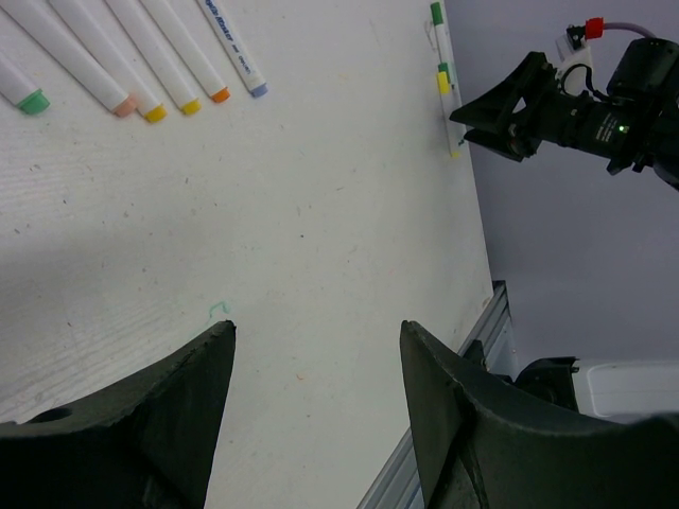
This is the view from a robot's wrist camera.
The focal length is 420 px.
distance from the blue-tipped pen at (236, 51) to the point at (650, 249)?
Estimated: 67.6 centimeters.
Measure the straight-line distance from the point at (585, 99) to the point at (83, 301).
Roughly 52.1 centimeters.
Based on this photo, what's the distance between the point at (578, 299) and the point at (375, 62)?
Estimated: 55.1 centimeters.
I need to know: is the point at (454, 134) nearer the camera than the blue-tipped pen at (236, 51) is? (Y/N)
N.
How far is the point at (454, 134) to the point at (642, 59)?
About 24.8 centimeters apart.
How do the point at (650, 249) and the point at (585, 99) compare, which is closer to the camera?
The point at (585, 99) is closest.
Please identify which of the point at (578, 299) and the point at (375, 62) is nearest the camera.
The point at (375, 62) is the nearer one.
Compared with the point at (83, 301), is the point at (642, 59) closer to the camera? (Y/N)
N.
